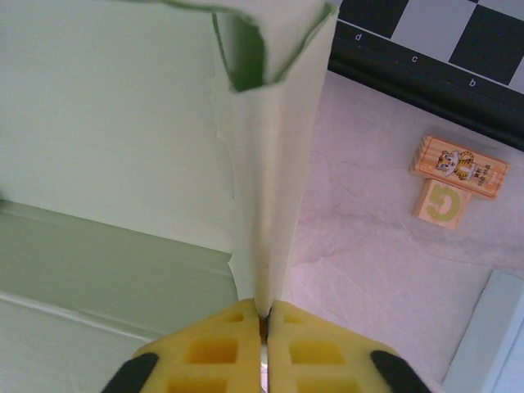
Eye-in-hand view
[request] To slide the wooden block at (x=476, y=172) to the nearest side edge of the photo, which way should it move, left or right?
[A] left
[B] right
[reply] B
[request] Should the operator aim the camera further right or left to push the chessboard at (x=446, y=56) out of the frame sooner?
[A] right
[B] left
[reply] B
